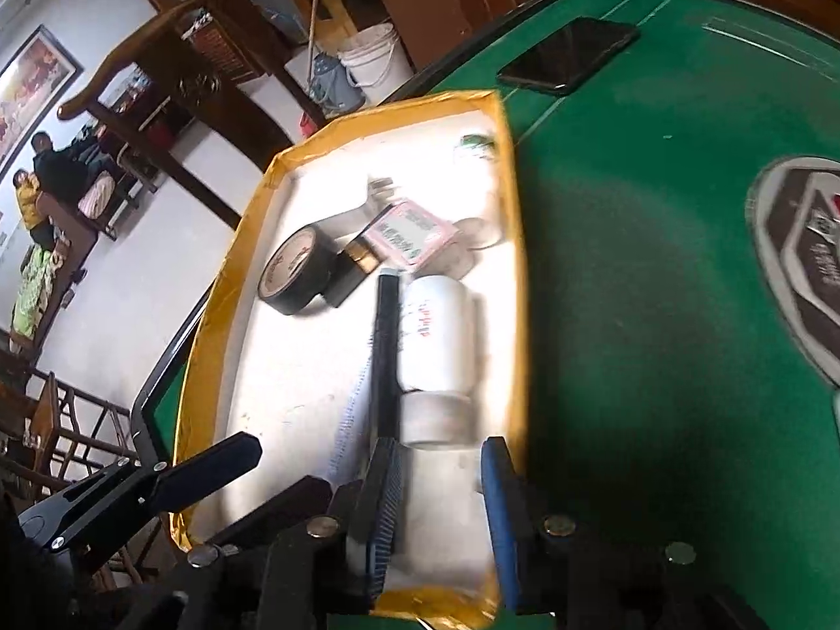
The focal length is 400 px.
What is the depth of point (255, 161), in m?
0.695
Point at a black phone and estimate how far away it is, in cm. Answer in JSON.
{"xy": [568, 61], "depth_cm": 27.0}
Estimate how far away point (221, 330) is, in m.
0.232
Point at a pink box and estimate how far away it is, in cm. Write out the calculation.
Pixel: (407, 234)
Endpoints: (376, 219), (467, 271)
Size in pixels = sqrt((467 - 376)**2 + (271 - 219)**2) = 105 px
Actual size ~ 5.7 cm
Distance from the camera = focal length * actual size / size in pixels = 400 * 5.7 / 105 = 21.7 cm
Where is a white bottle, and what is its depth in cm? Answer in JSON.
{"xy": [436, 335], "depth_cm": 17.3}
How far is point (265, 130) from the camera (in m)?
0.689
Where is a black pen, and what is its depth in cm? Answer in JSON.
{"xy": [386, 356], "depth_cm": 18.7}
